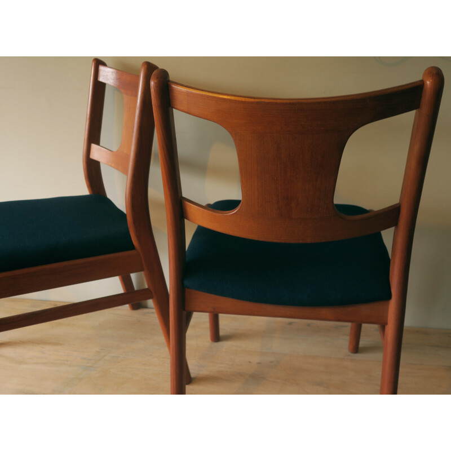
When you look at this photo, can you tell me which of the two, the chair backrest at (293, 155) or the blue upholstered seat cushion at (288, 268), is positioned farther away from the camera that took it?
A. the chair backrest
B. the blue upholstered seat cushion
B
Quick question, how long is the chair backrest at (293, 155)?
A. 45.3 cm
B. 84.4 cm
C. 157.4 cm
A
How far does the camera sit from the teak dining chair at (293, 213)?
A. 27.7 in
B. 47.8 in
B
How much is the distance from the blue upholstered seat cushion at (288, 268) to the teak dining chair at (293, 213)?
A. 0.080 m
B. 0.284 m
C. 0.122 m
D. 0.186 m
D
